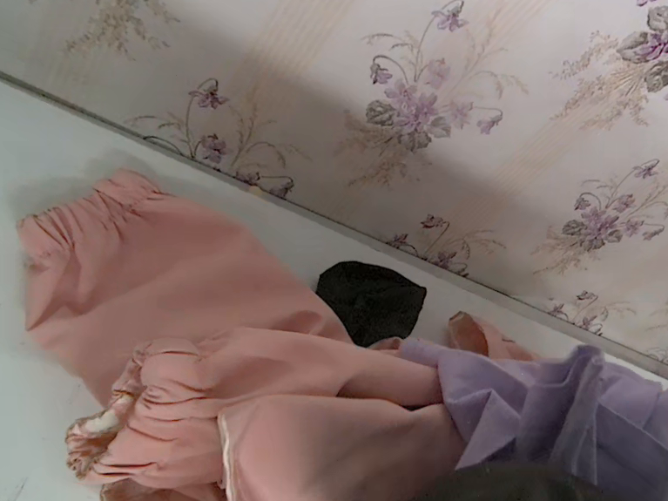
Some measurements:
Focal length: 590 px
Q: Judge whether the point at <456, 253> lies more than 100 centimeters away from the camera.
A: Nope.
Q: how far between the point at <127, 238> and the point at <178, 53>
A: 12 centimeters.
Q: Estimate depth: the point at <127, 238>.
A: 40 centimeters.
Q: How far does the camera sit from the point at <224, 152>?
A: 50 centimeters.
